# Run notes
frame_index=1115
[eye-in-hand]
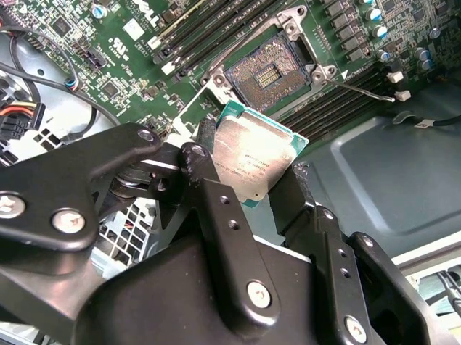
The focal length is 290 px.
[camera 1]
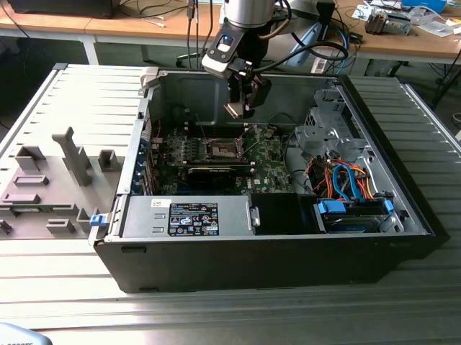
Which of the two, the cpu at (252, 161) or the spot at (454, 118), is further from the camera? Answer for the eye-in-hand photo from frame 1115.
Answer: The spot at (454, 118).
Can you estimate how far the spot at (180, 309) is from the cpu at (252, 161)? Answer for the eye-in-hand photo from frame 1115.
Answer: Roughly 9.3cm.
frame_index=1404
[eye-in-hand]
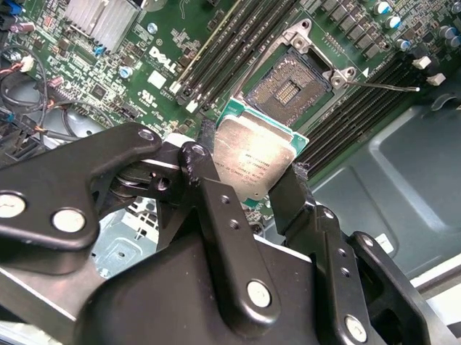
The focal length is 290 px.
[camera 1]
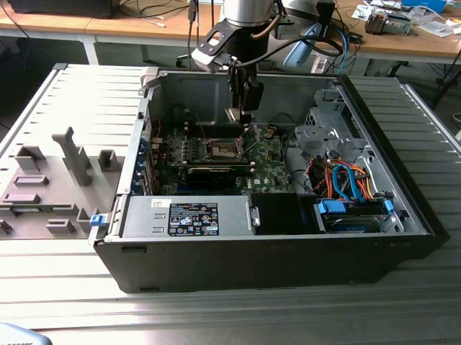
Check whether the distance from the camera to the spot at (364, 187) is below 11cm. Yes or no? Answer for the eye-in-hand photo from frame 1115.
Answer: No.
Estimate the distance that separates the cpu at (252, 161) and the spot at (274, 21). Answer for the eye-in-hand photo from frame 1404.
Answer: Roughly 14.3cm.
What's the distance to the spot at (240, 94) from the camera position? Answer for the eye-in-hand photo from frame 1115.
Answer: Roughly 25.8cm.
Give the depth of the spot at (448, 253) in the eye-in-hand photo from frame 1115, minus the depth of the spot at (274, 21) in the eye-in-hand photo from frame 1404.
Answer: -6.9cm.
